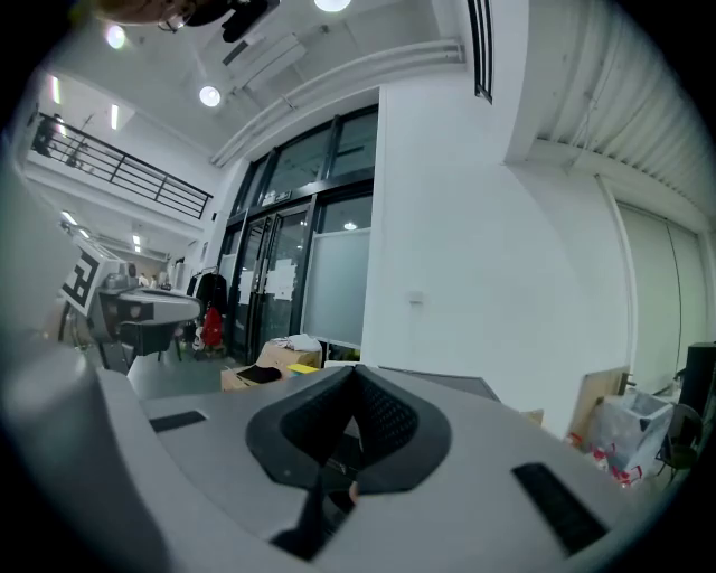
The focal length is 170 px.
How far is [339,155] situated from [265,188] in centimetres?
180.5

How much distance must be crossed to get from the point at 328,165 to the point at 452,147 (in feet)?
6.01

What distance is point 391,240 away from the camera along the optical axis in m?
1.30

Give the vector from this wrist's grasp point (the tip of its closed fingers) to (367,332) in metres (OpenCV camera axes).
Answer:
(0.076, 0.308, 1.140)

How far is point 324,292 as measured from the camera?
190.4 cm

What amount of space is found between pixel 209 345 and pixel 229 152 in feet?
16.15

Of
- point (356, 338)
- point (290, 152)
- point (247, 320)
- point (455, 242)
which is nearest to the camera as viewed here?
point (455, 242)

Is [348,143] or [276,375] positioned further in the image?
[348,143]

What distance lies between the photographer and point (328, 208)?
7.208 feet

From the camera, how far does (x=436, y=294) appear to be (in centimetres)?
110.7

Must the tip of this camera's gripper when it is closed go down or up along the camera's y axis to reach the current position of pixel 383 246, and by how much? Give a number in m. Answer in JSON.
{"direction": "up", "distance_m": 0.362}

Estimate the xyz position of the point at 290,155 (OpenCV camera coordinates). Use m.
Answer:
(-1.476, -2.831, 2.974)

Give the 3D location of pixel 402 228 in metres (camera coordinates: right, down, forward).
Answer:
(0.348, -0.450, 1.280)

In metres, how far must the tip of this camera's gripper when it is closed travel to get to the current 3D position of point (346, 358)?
1.78

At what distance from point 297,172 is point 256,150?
6.440ft

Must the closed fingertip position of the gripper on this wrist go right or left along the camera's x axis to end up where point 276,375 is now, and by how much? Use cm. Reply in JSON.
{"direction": "left", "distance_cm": 67.9}

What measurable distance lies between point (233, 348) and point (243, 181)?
3.92m

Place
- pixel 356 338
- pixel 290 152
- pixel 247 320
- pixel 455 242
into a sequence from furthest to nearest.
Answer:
1. pixel 290 152
2. pixel 247 320
3. pixel 356 338
4. pixel 455 242

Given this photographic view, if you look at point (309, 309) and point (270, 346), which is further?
point (309, 309)

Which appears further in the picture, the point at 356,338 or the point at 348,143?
the point at 348,143

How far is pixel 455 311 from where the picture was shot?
103.8cm

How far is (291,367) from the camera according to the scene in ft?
3.46

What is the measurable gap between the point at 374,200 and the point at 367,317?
1.01 meters

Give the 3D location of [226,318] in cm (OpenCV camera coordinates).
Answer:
(-234.5, 58.8, 252.4)

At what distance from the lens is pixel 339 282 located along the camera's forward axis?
184.5 centimetres

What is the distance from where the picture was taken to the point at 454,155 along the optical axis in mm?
1172

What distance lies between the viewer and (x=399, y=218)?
1.30 meters
